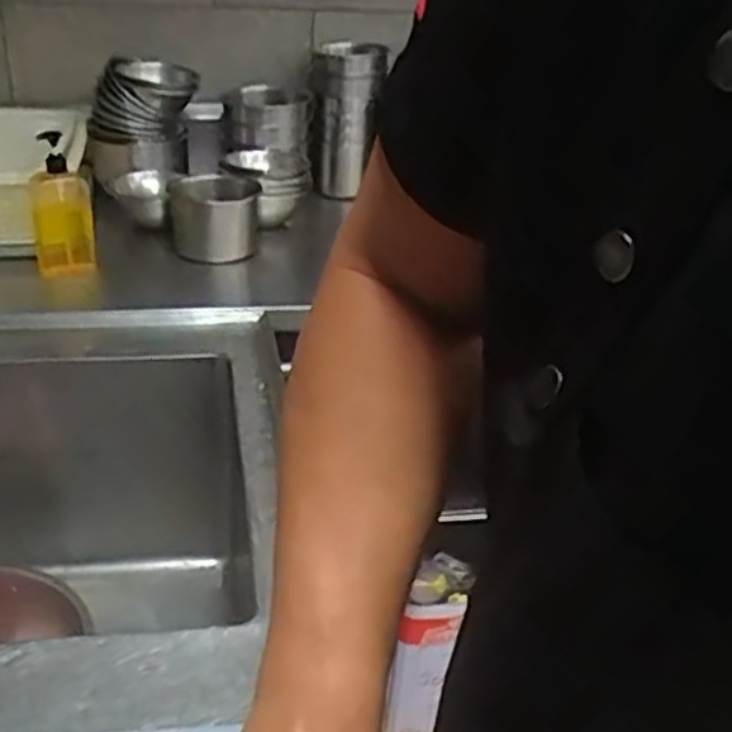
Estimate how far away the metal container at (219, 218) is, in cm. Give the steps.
Edges: (168, 218), (258, 218)
Real size ≈ 14.9 cm
Size in pixels = 258 − 168 = 90 px
Focal length ≈ 850 px
Depth = focal length × real size ÷ size in pixels = 850 × 14.9 ÷ 90 = 140.7 cm
